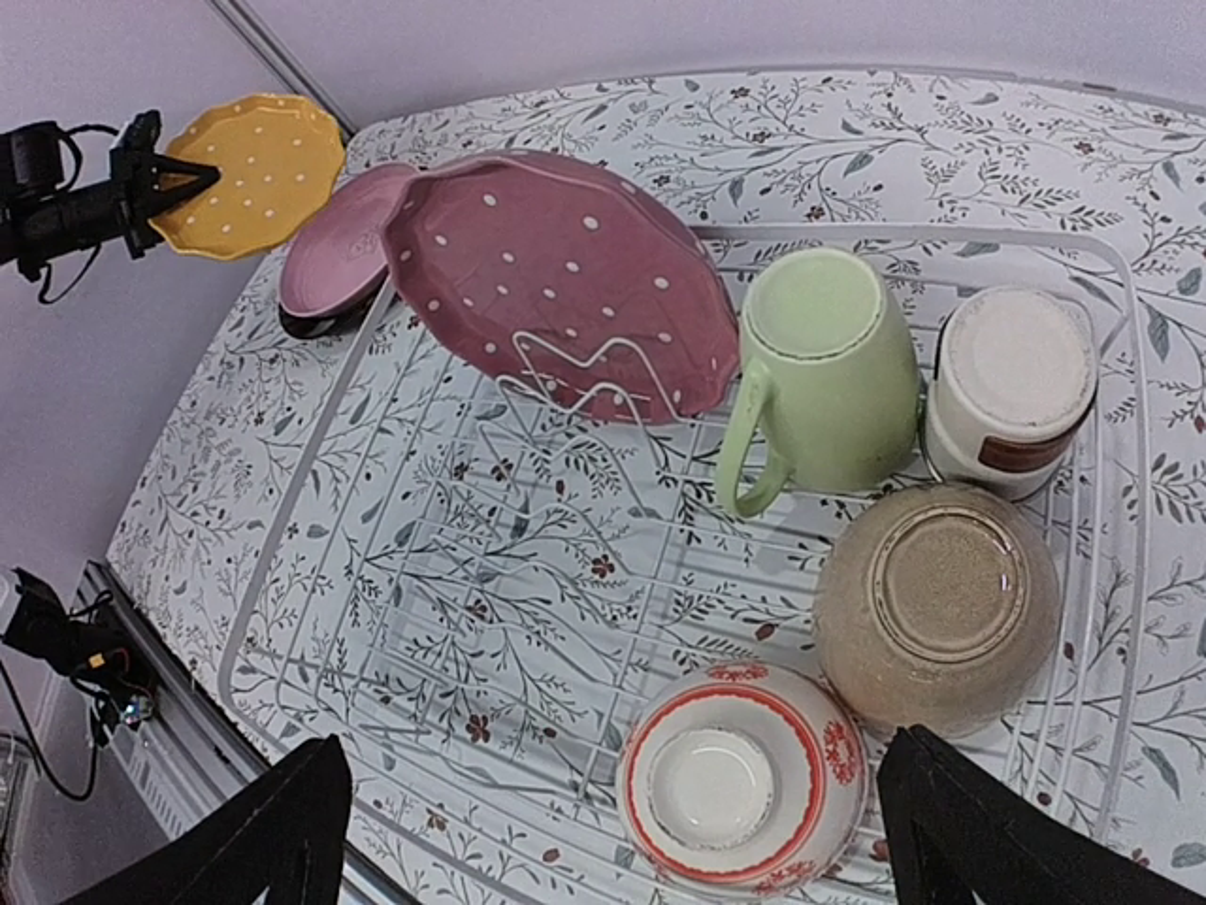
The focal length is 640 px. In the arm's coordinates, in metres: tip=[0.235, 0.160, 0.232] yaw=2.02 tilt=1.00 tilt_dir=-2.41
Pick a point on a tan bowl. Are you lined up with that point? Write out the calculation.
Tan bowl: at (935, 611)
Going straight down, the gripper lands at: (771, 764)
Gap right in the image ≈ 0.065 m
Gap up in the image ≈ 0.045 m
Image right, in the arm's axes = (cos(yaw), sin(yaw)) = (cos(2.02), sin(2.02)) = (-0.434, 0.901)
Image up, in the arm's axes = (-sin(yaw), cos(yaw)) = (-0.901, -0.434)
Move = gap right · image right + gap up · image up = 0.065 · (-0.434, 0.901) + 0.045 · (-0.901, -0.434) = (-0.069, 0.039) m
Target = tip + move = (0.235, 0.160) + (-0.069, 0.039) = (0.166, 0.199) m
Distance to move = √((-0.069)² + 0.039²) = 0.079 m
Lined up (within 0.02 m)? 0.079 ≥ 0.02, so no
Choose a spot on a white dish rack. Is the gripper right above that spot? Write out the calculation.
White dish rack: at (530, 564)
Going straight down, the gripper lands at: (771, 764)
Gap right in the image ≈ -0.149 m
Gap up in the image ≈ 0.125 m
Image right, in the arm's axes = (cos(yaw), sin(yaw)) = (cos(2.02), sin(2.02)) = (-0.434, 0.901)
Image up, in the arm's axes = (-sin(yaw), cos(yaw)) = (-0.901, -0.434)
Move = gap right · image right + gap up · image up = -0.149 · (-0.434, 0.901) + 0.125 · (-0.901, -0.434) = (-0.048, -0.188) m
Target = tip + move = (0.235, 0.160) + (-0.048, -0.188) = (0.187, -0.028) m
Distance to move = √((-0.048)² + (-0.188)²) = 0.194 m
Lined up (within 0.02 m)? 0.194 ≥ 0.02, so no
